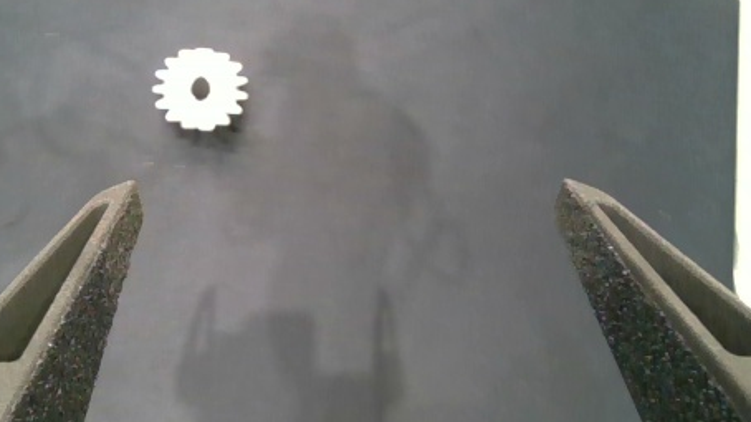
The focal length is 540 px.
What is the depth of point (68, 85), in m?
0.339
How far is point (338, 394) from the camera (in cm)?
32.3
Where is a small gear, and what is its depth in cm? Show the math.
Pixel: (200, 91)
Opposite edges: (153, 89), (242, 89)
Size in the image = 242 − 153 = 89 px
Actual size ≈ 5.2 cm
Depth = focal length × actual size / size in the image = 540 × 5.2 / 89 = 31.6 cm
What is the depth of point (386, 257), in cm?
33.8
